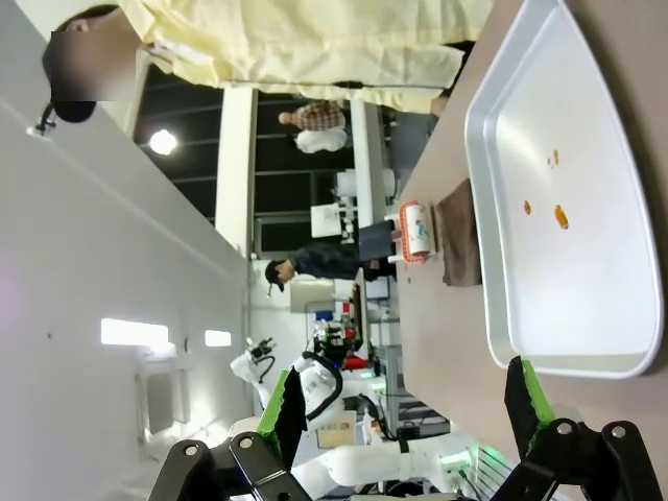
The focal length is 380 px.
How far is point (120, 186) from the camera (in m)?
2.494
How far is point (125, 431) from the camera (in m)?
2.222
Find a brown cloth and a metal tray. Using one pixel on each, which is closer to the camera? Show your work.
Brown cloth: at (455, 213), depth: about 61.8 cm
Metal tray: at (574, 302), depth: about 30.8 cm
Depths: 30.8 < 61.8
Closer to the camera: metal tray
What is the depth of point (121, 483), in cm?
199.8
